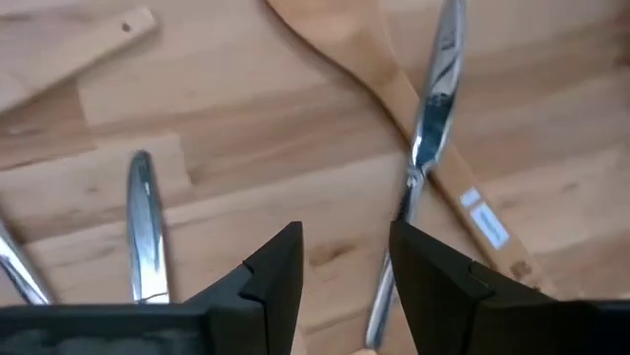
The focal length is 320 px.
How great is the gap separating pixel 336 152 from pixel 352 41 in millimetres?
70

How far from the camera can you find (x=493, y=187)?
0.21 m

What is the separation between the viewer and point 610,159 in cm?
22.3

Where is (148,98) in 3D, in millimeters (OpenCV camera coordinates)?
(-106, -49, 194)

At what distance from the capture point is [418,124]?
0.670 ft

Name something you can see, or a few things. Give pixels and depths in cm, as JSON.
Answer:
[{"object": "silver knife", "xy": [146, 227], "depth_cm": 19.2}, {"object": "wooden spoon", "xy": [394, 99], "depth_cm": 20.3}]

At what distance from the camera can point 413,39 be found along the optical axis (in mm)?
208

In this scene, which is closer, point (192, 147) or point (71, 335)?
point (71, 335)

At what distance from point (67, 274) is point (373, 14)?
248 mm

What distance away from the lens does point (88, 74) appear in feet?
0.62

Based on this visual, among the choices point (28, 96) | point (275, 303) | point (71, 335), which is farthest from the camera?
point (28, 96)

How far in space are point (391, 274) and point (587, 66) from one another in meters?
0.20

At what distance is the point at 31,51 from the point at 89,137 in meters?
0.06

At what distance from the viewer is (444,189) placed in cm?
21.0

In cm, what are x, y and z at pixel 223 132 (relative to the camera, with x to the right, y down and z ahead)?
(-6.1, -2.8, 19.8)

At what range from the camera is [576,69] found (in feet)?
0.72

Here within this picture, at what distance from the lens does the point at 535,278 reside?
0.708 feet

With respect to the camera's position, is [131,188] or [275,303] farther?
[131,188]
